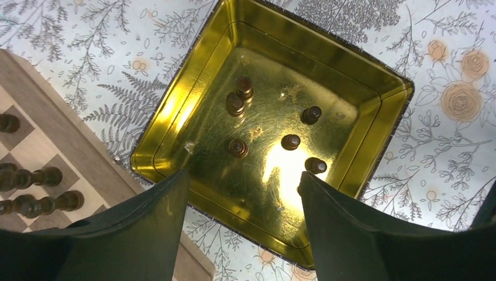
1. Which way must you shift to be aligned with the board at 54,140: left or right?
left
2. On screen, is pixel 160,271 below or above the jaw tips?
below
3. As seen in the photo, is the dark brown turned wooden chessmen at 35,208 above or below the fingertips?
below
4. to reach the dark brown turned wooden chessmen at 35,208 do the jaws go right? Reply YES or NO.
NO
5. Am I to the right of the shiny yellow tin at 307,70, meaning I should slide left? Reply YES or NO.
NO
